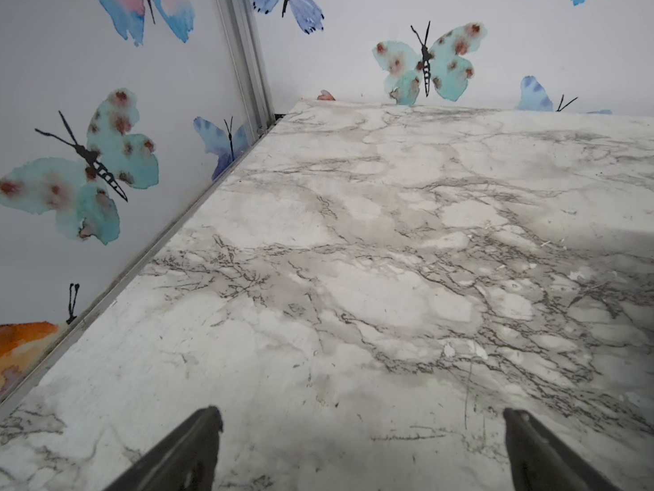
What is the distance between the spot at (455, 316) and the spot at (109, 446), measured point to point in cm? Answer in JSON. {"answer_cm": 21.6}
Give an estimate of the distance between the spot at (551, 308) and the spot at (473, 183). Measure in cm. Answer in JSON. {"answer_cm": 15.2}
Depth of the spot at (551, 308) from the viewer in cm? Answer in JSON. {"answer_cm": 19.3}
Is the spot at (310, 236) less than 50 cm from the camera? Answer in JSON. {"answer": true}
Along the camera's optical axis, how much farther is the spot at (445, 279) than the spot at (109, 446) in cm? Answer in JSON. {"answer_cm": 4.9}
